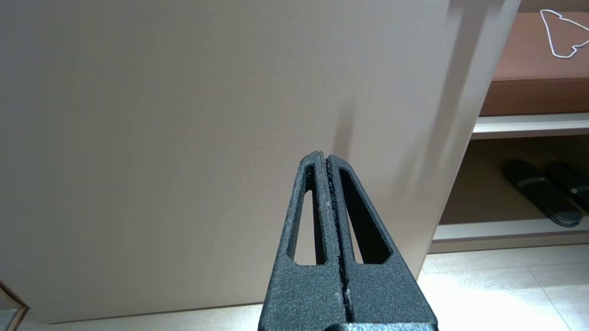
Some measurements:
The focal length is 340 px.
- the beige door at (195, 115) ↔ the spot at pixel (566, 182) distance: 1144 mm
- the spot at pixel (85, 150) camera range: 524 mm
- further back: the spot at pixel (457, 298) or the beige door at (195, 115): the spot at pixel (457, 298)
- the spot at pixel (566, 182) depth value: 1042 mm
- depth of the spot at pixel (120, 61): 448 mm
